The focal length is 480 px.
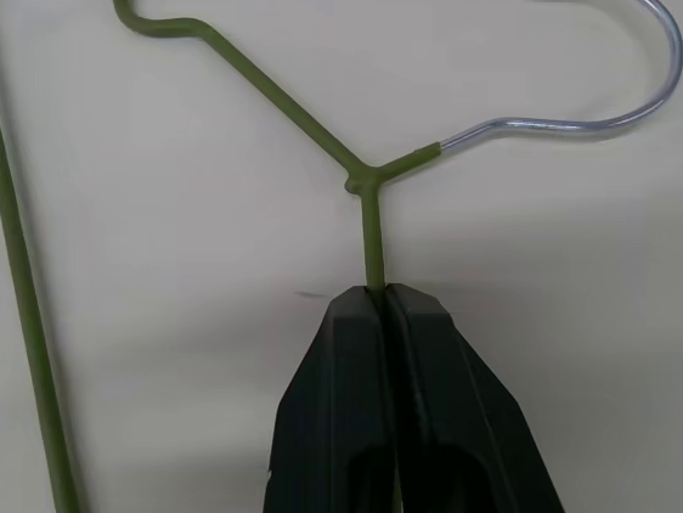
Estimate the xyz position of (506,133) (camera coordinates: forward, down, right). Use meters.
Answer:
(0.111, -0.028, 0.038)

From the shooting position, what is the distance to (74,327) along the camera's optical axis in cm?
10.8

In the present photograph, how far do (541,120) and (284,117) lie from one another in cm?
5.9

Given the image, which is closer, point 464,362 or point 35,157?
point 464,362

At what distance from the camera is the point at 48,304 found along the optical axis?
0.109 metres

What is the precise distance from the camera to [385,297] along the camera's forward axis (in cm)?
8.6

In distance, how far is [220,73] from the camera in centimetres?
11.9

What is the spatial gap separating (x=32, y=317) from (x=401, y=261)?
85mm

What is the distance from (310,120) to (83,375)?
0.254 ft

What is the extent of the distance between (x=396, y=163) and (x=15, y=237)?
0.092 metres

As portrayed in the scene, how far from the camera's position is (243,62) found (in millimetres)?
118

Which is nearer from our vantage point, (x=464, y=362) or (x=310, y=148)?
(x=464, y=362)

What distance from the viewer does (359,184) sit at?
10.6 centimetres

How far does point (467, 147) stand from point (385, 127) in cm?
1.9

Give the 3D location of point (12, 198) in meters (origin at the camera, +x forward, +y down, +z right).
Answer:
(0.115, -0.014, -0.081)

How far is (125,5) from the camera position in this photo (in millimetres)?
127

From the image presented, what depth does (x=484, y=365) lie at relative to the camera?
0.070 meters

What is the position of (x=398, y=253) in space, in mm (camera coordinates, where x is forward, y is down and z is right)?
(105, -1, 12)

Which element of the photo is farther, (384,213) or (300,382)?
(384,213)

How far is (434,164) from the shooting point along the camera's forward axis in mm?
110

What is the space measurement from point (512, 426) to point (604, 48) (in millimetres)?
99
